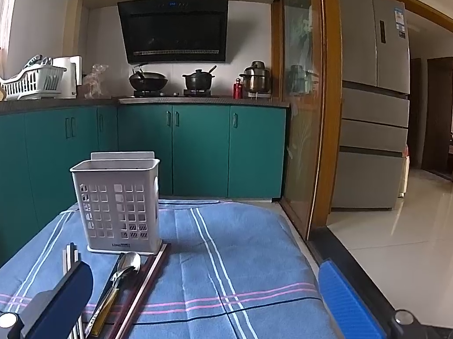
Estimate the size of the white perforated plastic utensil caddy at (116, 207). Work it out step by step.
True span ≈ 16.8 cm
Edges: (115, 159), (117, 252)
Span in pixels = √((117 - 115)² + (252 - 159)²) = 93 px
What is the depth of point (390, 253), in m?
1.339
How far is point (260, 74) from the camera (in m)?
2.164
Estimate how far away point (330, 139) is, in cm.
140.7
